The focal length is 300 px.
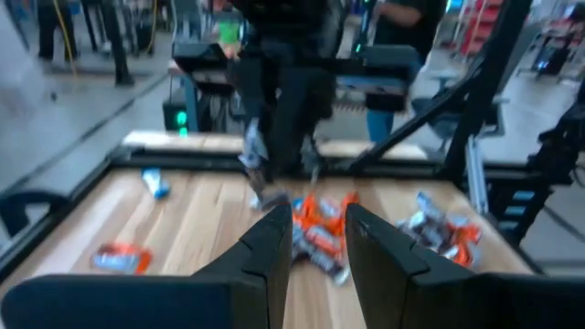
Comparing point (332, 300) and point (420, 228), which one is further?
point (420, 228)

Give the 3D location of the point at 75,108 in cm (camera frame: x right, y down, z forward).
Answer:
(-241.6, -64.6, 323.2)

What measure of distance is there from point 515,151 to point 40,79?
224.64 inches

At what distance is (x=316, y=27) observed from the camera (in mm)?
208

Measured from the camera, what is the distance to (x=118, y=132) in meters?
2.796

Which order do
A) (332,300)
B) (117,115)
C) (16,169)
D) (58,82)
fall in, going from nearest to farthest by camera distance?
1. (332,300)
2. (16,169)
3. (117,115)
4. (58,82)

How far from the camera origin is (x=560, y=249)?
1805 millimetres

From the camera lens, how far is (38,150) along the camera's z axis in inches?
95.00

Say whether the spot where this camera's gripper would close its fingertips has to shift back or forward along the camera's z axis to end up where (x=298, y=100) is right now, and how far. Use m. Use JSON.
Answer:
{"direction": "forward", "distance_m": 0.091}

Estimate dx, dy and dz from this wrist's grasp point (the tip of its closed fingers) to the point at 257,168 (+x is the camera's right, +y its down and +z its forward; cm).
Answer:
(-3.4, -1.8, 8.2)

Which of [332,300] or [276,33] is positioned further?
[332,300]

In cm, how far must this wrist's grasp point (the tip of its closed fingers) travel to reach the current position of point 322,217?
38.1

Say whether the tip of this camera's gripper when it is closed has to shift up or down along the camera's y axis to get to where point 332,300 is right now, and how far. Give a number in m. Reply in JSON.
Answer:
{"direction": "down", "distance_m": 0.152}

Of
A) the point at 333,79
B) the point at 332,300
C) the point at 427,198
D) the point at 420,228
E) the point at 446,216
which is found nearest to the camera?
the point at 333,79

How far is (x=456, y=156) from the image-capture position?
62.5 cm

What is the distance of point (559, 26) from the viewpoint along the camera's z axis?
4.379m

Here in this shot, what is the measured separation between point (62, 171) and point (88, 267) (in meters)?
2.288

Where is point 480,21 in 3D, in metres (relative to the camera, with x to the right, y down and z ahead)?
(2.486, -1.944, 3.914)

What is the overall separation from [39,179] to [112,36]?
2652mm

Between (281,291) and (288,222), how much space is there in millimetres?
19

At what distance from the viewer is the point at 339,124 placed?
330.3 cm

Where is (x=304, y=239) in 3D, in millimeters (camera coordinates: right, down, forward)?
(16, 112, 452)

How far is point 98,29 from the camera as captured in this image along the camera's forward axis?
14.815 feet

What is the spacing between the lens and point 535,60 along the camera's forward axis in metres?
4.790

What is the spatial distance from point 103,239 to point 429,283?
1.655ft

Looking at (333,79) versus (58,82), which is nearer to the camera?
(333,79)

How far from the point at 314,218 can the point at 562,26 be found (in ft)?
19.455
